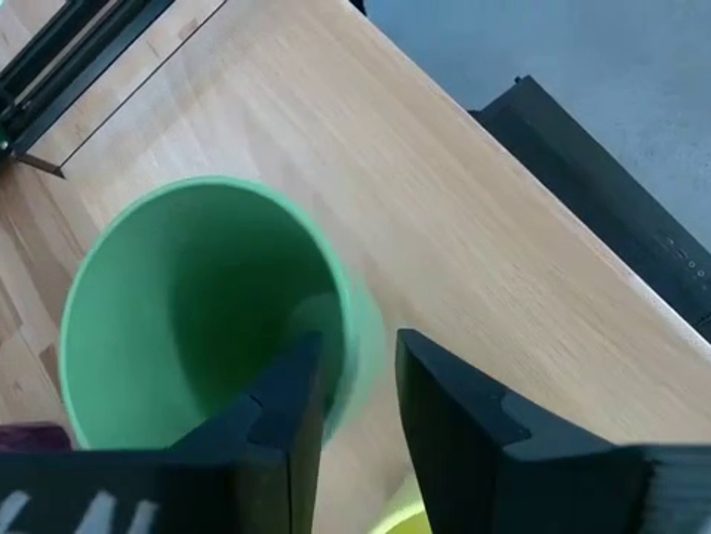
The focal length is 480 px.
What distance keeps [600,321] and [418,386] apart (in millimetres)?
155

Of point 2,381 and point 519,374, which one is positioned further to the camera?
point 2,381

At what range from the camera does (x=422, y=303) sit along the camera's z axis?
0.23m

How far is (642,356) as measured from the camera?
207 mm

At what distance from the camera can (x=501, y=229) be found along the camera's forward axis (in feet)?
0.75

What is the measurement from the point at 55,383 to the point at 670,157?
1207 mm

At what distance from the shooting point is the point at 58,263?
0.46 metres

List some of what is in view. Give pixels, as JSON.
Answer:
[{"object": "green cup", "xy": [206, 312]}]

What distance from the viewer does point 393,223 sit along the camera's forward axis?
240mm

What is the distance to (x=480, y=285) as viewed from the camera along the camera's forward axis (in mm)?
226

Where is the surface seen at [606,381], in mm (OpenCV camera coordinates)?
(105, 48, 208)

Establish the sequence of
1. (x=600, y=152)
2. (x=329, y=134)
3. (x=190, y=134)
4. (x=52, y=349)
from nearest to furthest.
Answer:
1. (x=329, y=134)
2. (x=190, y=134)
3. (x=52, y=349)
4. (x=600, y=152)

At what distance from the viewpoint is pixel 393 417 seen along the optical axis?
22.6 cm

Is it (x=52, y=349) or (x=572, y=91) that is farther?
(x=572, y=91)

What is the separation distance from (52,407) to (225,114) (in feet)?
1.16

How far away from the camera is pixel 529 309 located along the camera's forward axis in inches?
8.66

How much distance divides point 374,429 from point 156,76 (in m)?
0.24

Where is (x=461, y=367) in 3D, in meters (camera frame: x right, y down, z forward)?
(0.019, 0.018, 0.086)
